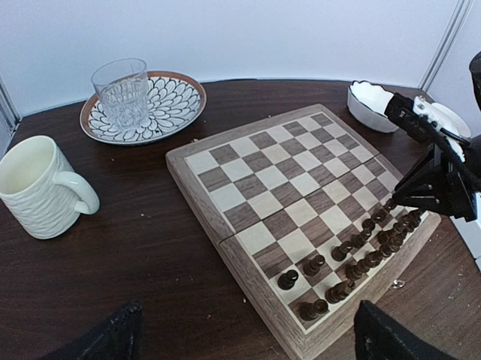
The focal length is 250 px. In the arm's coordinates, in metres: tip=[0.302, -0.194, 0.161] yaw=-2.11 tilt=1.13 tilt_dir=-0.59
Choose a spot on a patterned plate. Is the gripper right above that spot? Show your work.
Patterned plate: at (176, 97)
Going straight down, the gripper lands at: (231, 345)
Offset right in the image ≈ -0.119 m
Offset up in the image ≈ 0.368 m
Image right, in the arm's axes = (cos(yaw), sin(yaw)) = (cos(-2.11), sin(-2.11)) = (-0.513, -0.858)
Image up, in the arm's axes = (-sin(yaw), cos(yaw)) = (0.858, -0.513)
Move = offset right * image right + offset up * image up = -0.119 * (-0.513, -0.858) + 0.368 * (0.858, -0.513) = (0.377, -0.087) m
Target = tip + move = (0.302, -0.194) + (0.377, -0.087) = (0.679, -0.281) m
Length of the move = sqrt(0.377^2 + (-0.087)^2) = 0.387 m
Lined up (within 0.02 m)? 0.387 >= 0.02, so no
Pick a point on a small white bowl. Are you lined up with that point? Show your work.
Small white bowl: at (361, 106)
Going straight down, the gripper lands at: (231, 345)
Offset right in the image ≈ 0.219 m
Offset up in the image ≈ 0.371 m
Image right, in the arm's axes = (cos(yaw), sin(yaw)) = (cos(-2.11), sin(-2.11)) = (-0.513, -0.858)
Image up, in the arm's axes = (-sin(yaw), cos(yaw)) = (0.858, -0.513)
Move = offset right * image right + offset up * image up = 0.219 * (-0.513, -0.858) + 0.371 * (0.858, -0.513) = (0.206, -0.378) m
Target = tip + move = (0.302, -0.194) + (0.206, -0.378) = (0.508, -0.572) m
Length of the move = sqrt(0.206^2 + (-0.378)^2) = 0.430 m
Lined up (within 0.02 m)? 0.430 >= 0.02, so no
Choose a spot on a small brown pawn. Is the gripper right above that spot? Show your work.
Small brown pawn: at (310, 311)
Going straight down, the gripper lands at: (231, 345)
Offset right in the image ≈ 0.067 m
Offset up in the image ≈ 0.027 m
Image right, in the arm's axes = (cos(yaw), sin(yaw)) = (cos(-2.11), sin(-2.11)) = (-0.513, -0.858)
Image up, in the arm's axes = (-sin(yaw), cos(yaw)) = (0.858, -0.513)
Move = offset right * image right + offset up * image up = 0.067 * (-0.513, -0.858) + 0.027 * (0.858, -0.513) = (-0.011, -0.071) m
Target = tip + move = (0.302, -0.194) + (-0.011, -0.071) = (0.291, -0.265) m
Length of the move = sqrt((-0.011)^2 + (-0.071)^2) = 0.072 m
Lined up (within 0.02 m)? 0.072 >= 0.02, so no
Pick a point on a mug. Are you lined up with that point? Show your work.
Mug: at (42, 191)
Going straight down, the gripper lands at: (231, 345)
Offset right in the image ≈ -0.206 m
Offset up in the image ≈ 0.104 m
Image right, in the arm's axes = (cos(yaw), sin(yaw)) = (cos(-2.11), sin(-2.11)) = (-0.513, -0.858)
Image up, in the arm's axes = (-sin(yaw), cos(yaw)) = (0.858, -0.513)
Move = offset right * image right + offset up * image up = -0.206 * (-0.513, -0.858) + 0.104 * (0.858, -0.513) = (0.195, 0.123) m
Target = tip + move = (0.302, -0.194) + (0.195, 0.123) = (0.497, -0.071) m
Length of the move = sqrt(0.195^2 + 0.123^2) = 0.231 m
Lined up (within 0.02 m)? 0.231 >= 0.02, so no
